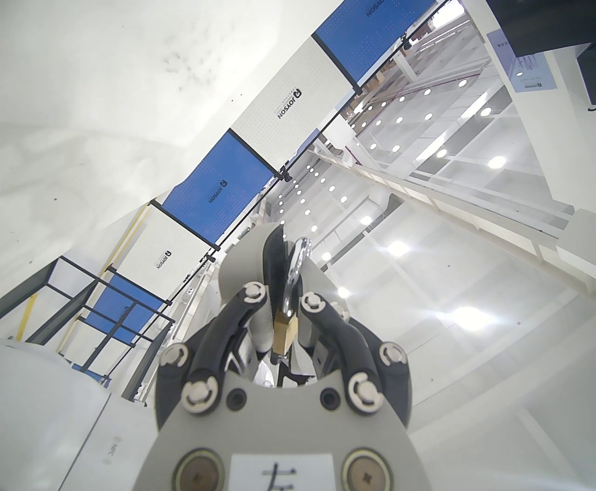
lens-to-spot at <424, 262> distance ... 7.87 m
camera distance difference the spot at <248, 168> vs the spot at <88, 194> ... 2.82 m
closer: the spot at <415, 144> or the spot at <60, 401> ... the spot at <60, 401>
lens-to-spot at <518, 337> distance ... 5.06 m
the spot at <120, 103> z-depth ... 0.14 m
